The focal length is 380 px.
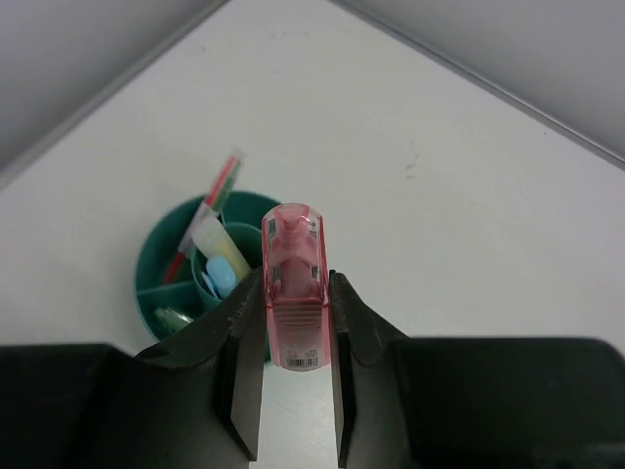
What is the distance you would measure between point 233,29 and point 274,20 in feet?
0.225

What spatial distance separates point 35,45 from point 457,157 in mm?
546

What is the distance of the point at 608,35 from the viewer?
0.540 meters

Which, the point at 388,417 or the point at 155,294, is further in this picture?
the point at 155,294

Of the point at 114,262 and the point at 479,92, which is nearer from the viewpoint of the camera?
the point at 114,262

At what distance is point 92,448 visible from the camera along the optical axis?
0.037 metres

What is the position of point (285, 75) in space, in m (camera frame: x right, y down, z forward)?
(-0.042, -0.221, 0.530)

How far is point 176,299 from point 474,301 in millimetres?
326

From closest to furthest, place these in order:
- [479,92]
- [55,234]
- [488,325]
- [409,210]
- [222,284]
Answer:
1. [222,284]
2. [55,234]
3. [488,325]
4. [409,210]
5. [479,92]

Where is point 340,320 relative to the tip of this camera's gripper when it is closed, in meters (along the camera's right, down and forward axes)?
(0.013, 0.003, -0.053)

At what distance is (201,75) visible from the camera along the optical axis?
1.635 ft

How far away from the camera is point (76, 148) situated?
418mm

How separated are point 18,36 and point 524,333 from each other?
663mm

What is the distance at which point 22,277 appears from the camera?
1.152 feet

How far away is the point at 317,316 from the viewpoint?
0.140 m

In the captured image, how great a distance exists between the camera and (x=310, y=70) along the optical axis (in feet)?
1.782

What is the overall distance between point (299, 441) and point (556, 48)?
0.650 m

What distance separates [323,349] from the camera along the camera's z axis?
0.145 meters

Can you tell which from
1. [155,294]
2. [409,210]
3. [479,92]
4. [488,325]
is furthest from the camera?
[479,92]

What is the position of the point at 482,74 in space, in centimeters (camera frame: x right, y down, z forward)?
(28.2, -27.0, 64.1)

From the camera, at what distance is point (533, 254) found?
1.596 ft

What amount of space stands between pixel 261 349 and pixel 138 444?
0.240 feet

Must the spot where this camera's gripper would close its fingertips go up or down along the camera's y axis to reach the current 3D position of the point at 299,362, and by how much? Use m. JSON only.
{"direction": "down", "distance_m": 0.030}

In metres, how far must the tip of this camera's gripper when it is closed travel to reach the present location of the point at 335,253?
0.280

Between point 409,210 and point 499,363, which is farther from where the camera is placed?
point 409,210

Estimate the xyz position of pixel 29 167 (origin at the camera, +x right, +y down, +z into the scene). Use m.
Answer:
(-0.301, -0.071, 0.398)

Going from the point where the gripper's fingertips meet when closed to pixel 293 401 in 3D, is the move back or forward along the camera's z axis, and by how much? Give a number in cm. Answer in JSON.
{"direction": "forward", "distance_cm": 20.5}
